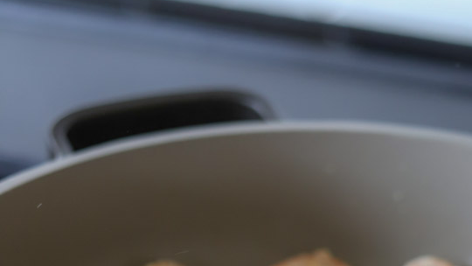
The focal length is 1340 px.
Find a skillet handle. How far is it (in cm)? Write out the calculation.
Pixel: (152, 117)
Endpoints: (50, 134), (263, 100)
Apparent span = sqrt((263 - 50)**2 + (134 - 100)**2) = 216 px
True span ~ 10.1 cm
Depth = focal length * true span / apparent span = 1340 * 10.1 / 216 = 62.7 cm
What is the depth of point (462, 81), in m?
0.760
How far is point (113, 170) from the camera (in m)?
0.582
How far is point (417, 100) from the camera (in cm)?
74.6
